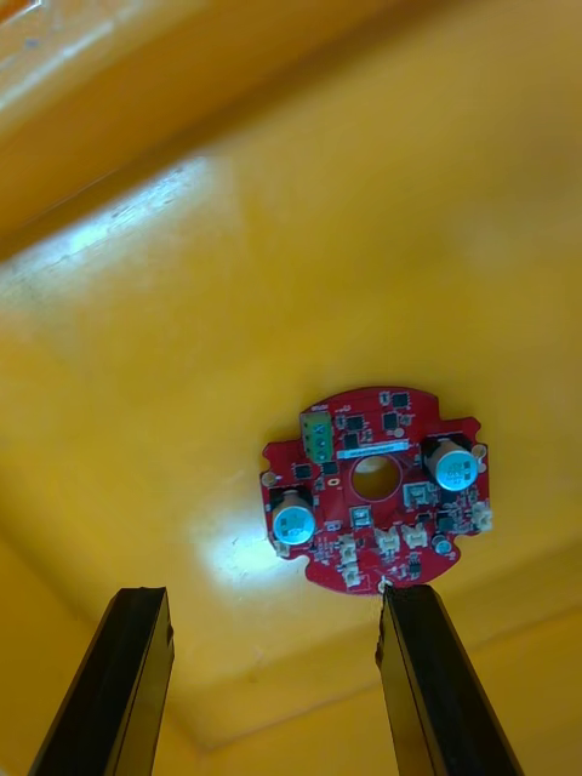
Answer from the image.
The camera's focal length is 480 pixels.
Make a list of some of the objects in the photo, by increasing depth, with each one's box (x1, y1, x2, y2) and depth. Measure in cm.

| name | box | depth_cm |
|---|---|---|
| yellow plastic bin | [0, 0, 582, 776] | 16.0 |
| red circuit board | [261, 387, 491, 595] | 19.1 |

